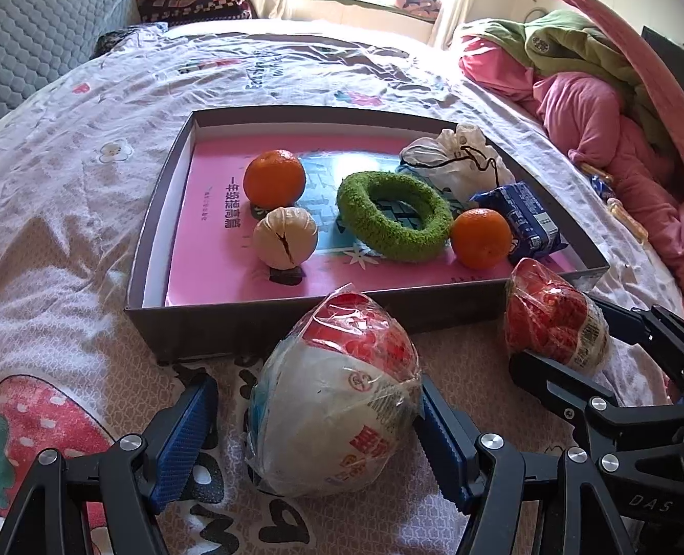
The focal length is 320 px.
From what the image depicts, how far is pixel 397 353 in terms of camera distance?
91 millimetres

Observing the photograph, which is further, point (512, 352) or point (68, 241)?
point (68, 241)

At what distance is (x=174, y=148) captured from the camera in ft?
0.611

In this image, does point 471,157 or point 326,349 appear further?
point 471,157

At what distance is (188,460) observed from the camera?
75 mm

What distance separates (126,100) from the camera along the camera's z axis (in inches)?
11.52

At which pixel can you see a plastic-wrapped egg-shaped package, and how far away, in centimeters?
(335, 394), 7.9 centimeters

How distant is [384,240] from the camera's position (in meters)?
0.166

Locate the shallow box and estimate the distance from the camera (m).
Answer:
[269, 318], 0.116 m

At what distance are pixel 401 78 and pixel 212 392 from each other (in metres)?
0.630

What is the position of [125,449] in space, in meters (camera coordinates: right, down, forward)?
(-0.056, 0.045, 0.060)

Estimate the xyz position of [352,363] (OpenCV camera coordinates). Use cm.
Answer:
(0.3, 2.3, 8.4)

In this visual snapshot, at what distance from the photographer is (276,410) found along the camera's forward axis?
0.256 feet

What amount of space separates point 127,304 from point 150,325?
0.041 feet

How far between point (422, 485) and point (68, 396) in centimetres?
15.3

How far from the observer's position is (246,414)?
11.0 cm

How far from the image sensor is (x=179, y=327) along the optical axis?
0.108 metres

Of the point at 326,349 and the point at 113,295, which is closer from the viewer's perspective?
the point at 326,349

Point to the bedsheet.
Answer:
(39, 277)

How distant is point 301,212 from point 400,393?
10.1 centimetres
